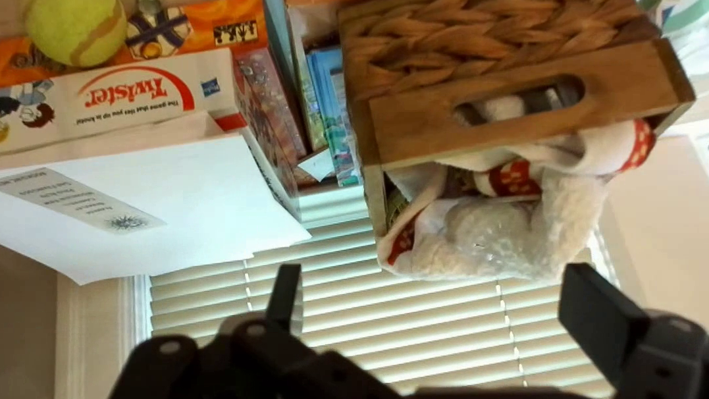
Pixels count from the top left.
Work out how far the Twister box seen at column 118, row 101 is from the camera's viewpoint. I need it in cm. 32.9 cm
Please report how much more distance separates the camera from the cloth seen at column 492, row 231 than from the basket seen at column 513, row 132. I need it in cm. 6.2 cm
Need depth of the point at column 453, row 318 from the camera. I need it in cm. 57.8 cm
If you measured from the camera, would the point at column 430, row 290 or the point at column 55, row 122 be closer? the point at column 55, row 122
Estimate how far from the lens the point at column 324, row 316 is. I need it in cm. 58.7 cm
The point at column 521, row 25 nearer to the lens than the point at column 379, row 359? yes
